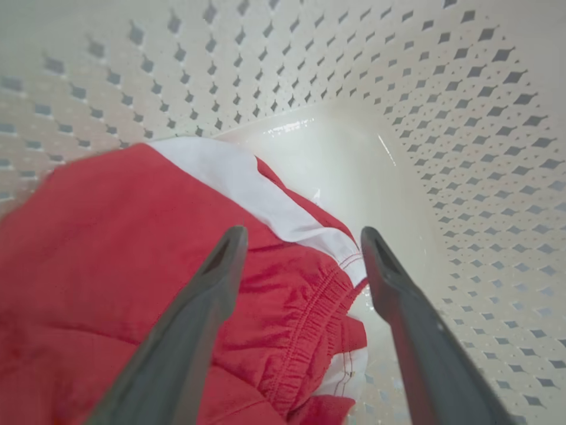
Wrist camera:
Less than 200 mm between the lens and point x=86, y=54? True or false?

true

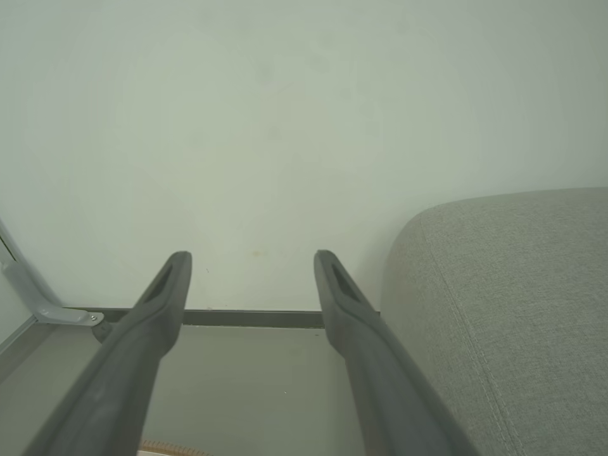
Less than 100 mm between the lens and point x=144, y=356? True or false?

true

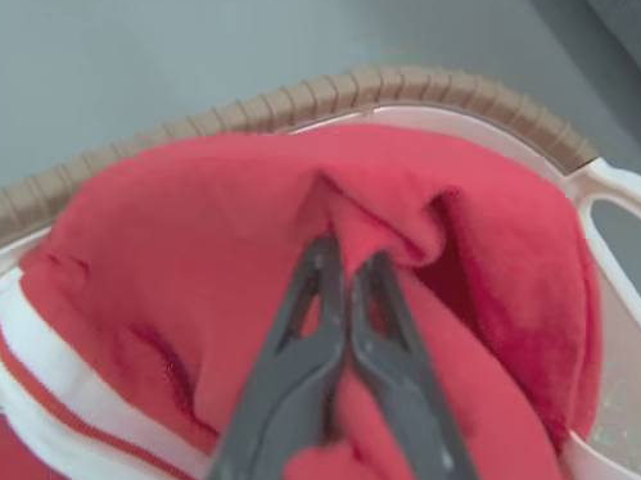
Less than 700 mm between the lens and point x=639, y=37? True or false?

true

